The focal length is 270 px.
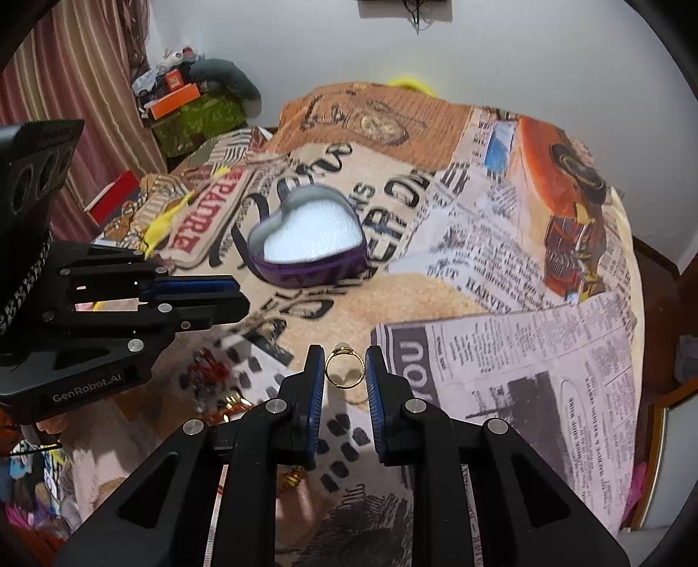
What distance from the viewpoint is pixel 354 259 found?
21.5 cm

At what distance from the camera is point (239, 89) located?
1.18 meters

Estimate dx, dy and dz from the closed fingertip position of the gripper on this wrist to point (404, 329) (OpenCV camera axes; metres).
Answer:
(0.041, -0.010, 0.042)

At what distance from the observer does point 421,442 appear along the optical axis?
64 millimetres

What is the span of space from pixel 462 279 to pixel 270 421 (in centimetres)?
17.3

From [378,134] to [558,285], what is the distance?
391 millimetres

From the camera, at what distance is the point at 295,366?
0.509 feet

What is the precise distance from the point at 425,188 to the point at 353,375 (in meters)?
0.23

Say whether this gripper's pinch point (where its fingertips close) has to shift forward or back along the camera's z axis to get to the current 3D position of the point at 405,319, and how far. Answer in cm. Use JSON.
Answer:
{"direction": "forward", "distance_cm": 4.5}

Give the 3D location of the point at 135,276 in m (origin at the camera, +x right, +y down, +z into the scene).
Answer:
(-0.114, -0.007, 0.120)

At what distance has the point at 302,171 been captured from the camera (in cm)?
31.9

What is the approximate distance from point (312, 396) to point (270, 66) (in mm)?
1692

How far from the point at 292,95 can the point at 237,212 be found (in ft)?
4.61

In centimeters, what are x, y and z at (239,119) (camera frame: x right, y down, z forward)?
(-65.3, -109.3, 141.1)

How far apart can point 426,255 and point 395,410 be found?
171 millimetres

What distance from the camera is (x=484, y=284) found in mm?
194

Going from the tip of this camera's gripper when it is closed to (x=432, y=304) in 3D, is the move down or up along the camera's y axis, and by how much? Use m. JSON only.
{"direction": "up", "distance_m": 0.025}

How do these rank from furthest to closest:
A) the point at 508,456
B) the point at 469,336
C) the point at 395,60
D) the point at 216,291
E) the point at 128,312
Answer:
the point at 395,60 → the point at 469,336 → the point at 216,291 → the point at 128,312 → the point at 508,456

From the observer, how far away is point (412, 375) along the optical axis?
0.15 m

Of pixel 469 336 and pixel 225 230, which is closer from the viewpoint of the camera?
pixel 469 336

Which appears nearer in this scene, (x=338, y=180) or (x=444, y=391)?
(x=444, y=391)

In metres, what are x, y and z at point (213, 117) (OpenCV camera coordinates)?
(-0.741, -0.997, 1.214)

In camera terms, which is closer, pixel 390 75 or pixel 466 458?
pixel 466 458

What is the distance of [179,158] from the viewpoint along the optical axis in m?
1.38

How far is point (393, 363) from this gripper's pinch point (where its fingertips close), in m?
0.04

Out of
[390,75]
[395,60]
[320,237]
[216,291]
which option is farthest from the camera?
[390,75]

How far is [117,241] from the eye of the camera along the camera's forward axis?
24.29 inches
